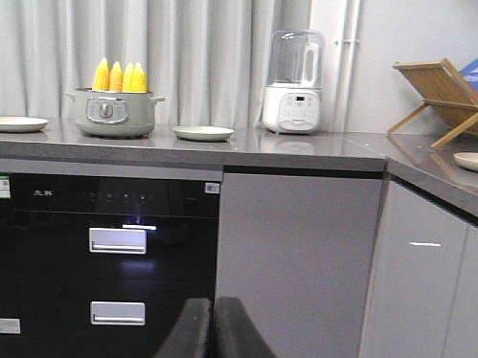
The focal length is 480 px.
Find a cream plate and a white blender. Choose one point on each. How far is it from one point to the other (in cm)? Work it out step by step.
Cream plate: pixel (192, 133), depth ~ 144.6 cm
White blender: pixel (292, 95), depth ~ 169.3 cm
Difference across the image ~ 38.7 cm
Depth difference = 169.3 - 144.6 = 24.7 cm
Total distance = sqrt(difference across the image**2 + depth difference**2) = sqrt(38.7**2 + 24.7**2) = 45.9 cm
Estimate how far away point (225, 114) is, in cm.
192.1
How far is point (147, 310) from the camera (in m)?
1.466
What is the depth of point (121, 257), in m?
1.409
